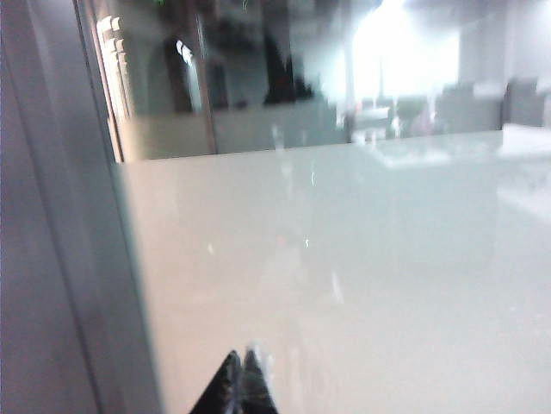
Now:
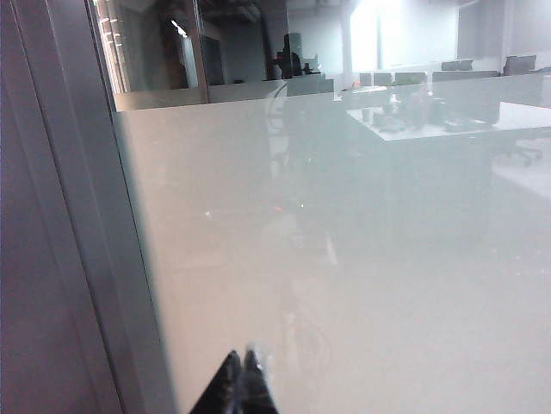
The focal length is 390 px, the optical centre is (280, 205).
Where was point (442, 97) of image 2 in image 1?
[444, 121]
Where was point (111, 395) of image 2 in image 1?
out of view
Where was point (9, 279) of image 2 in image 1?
out of view
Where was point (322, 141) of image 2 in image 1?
[324, 166]
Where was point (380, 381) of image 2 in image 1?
out of view
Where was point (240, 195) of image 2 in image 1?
[239, 223]
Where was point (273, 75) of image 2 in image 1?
[276, 100]
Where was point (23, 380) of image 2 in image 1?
out of view
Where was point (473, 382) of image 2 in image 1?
out of view
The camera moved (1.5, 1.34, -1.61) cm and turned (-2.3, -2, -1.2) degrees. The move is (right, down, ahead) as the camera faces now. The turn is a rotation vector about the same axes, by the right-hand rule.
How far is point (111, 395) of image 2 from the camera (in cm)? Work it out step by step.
Same point in image 1: out of view, so can't triangulate
Estimated depth ≈ 48.3 cm
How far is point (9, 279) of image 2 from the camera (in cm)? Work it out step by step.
Same point in image 1: out of view, so can't triangulate
Estimated depth ≈ 38.0 cm
